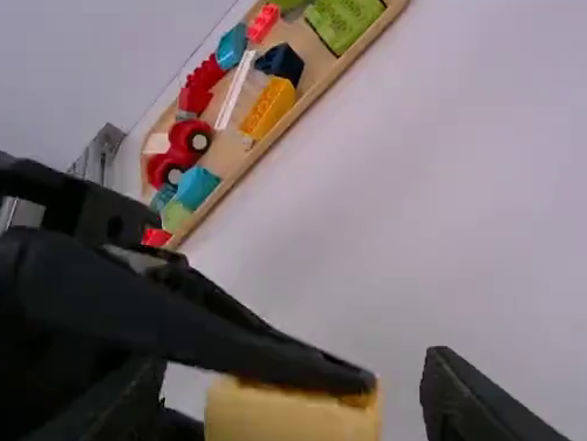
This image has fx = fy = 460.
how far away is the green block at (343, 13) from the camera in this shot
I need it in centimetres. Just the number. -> 41.1
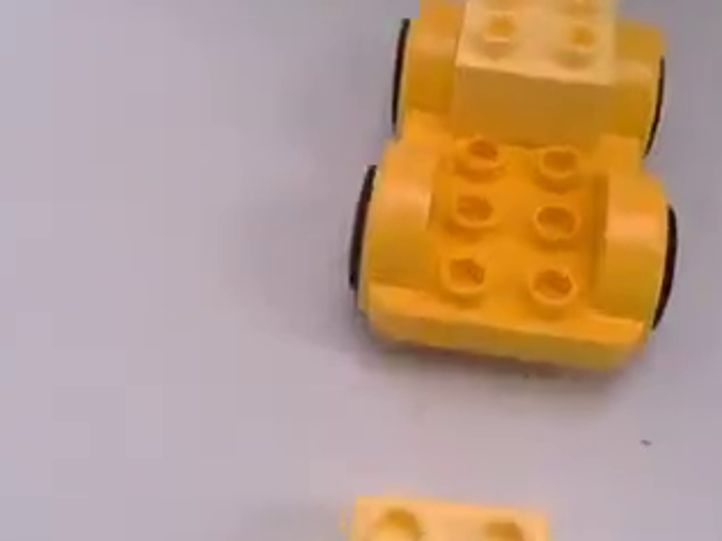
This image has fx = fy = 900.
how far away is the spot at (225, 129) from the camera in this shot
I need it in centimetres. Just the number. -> 21.9
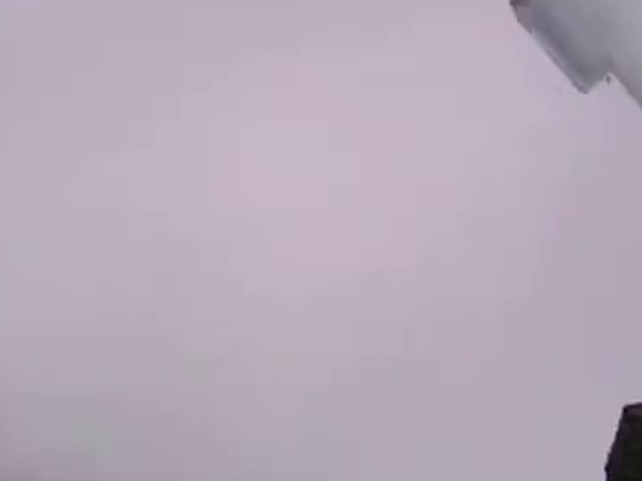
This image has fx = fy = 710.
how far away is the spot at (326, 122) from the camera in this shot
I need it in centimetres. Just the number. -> 31.1
